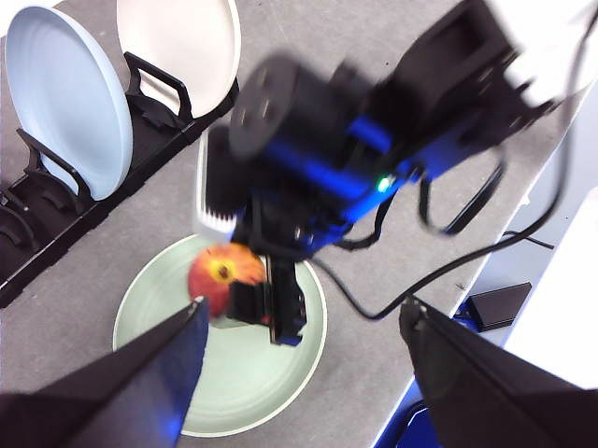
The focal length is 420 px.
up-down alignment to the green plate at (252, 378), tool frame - 20.0 cm down
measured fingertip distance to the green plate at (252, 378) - 29.0 cm
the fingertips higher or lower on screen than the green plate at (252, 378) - higher
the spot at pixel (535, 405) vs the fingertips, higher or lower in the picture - lower
